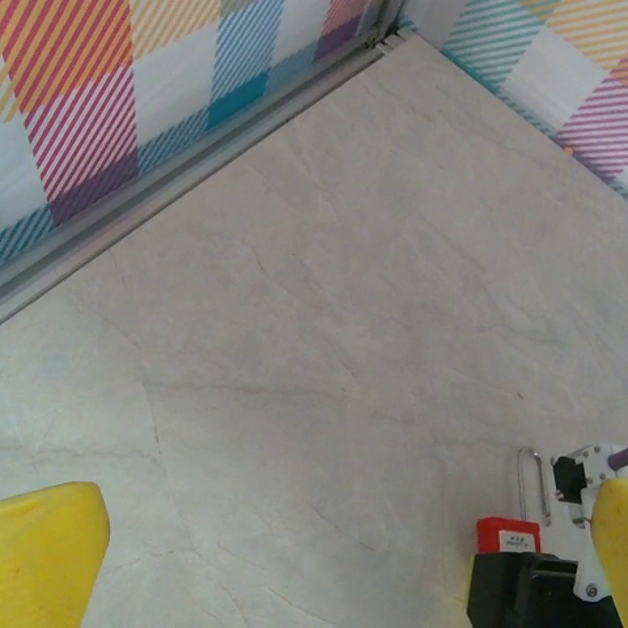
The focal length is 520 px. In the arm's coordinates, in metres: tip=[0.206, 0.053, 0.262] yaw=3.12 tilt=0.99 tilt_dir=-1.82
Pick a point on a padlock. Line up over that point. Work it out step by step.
Padlock: pixel (509, 535)
Where the gripper would land: (211, 567)
Gap right in the image ≈ 0.191 m
Gap up in the image ≈ 0.019 m
Image right, in the arm's axes = (cos(yaw), sin(yaw)) = (cos(3.12), sin(3.12)) = (-1.000, 0.022)
Image up, in the arm's axes = (-sin(yaw), cos(yaw)) = (-0.022, -1.000)
Move = gap right × image right + gap up × image up = 0.191 × (-1.000, 0.022) + 0.019 × (-0.022, -1.000) = (-0.191, -0.015) m
Goal = tip + move = (0.206, 0.053) + (-0.191, -0.015) = (0.015, 0.038) m
Distance to move = √((-0.191)² + (-0.015)²) = 0.192 m
Lined up before the move (within 0.02 m)? 0.192 ≥ 0.02, so no
